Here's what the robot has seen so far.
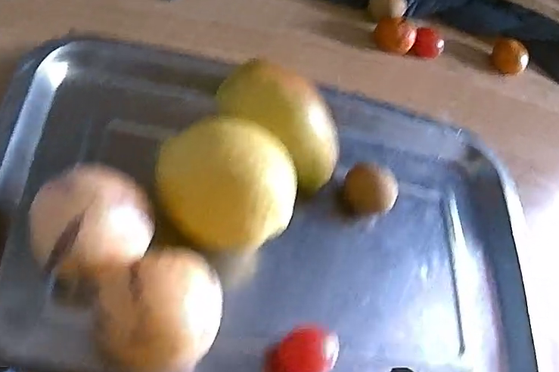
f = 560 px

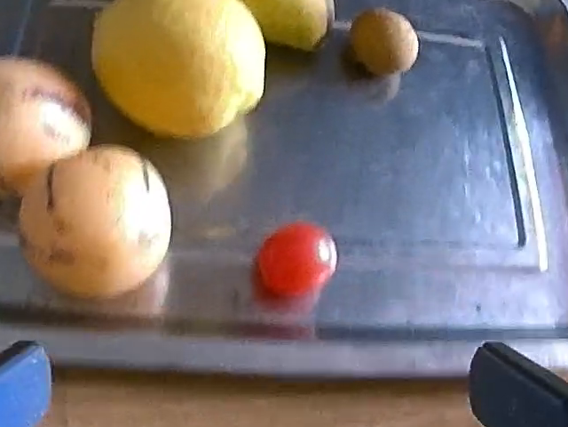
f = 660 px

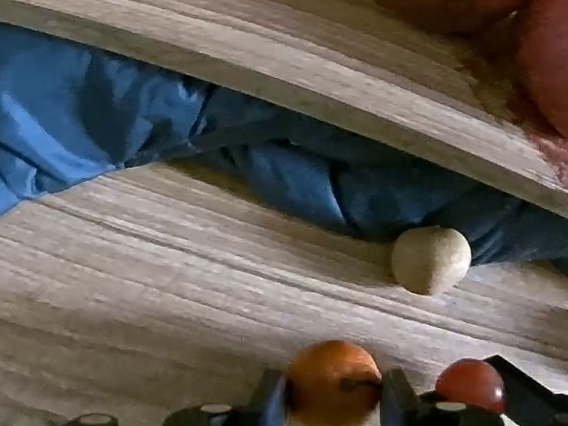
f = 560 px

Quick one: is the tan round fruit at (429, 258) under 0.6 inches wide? no
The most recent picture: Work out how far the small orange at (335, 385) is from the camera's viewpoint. 5.9 inches
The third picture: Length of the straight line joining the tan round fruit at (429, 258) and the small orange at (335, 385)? 2.8 inches
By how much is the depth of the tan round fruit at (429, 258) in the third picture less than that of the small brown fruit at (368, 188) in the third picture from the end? 3.3 inches
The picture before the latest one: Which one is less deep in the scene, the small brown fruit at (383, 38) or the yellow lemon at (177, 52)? the yellow lemon
